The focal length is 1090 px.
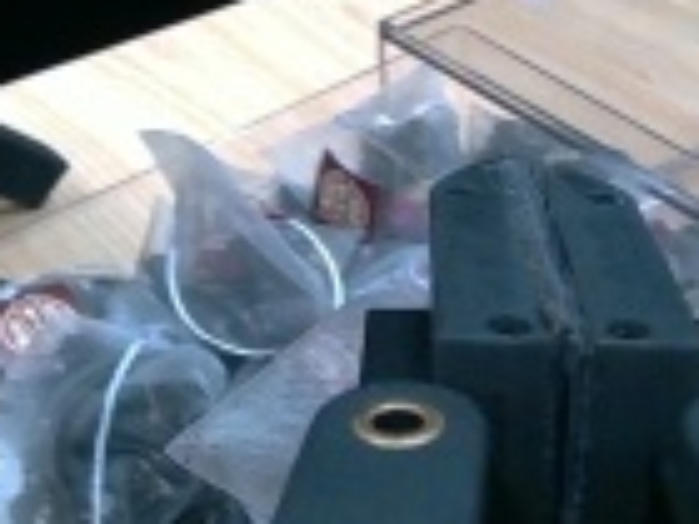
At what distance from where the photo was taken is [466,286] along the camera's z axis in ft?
0.295

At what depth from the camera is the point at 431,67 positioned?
0.881 feet

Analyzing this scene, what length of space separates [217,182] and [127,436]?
5.3 centimetres

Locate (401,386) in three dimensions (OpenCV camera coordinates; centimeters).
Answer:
(0.4, 0.9, 7.9)

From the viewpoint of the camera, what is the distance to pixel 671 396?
8.0cm

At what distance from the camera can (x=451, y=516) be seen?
65mm

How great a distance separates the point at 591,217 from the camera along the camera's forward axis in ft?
0.351

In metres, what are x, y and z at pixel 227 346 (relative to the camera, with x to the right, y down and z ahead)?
(-0.024, 0.017, 0.221)

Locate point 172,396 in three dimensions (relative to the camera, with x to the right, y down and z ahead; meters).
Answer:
(-0.033, 0.025, 0.211)

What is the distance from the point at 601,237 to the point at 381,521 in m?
0.044

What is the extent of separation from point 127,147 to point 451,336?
0.378m

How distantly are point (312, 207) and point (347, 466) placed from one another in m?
0.189

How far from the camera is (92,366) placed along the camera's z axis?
211 mm

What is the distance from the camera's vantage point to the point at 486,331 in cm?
8.3

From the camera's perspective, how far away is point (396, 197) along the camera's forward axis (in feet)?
0.807

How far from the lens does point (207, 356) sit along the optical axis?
8.49 inches
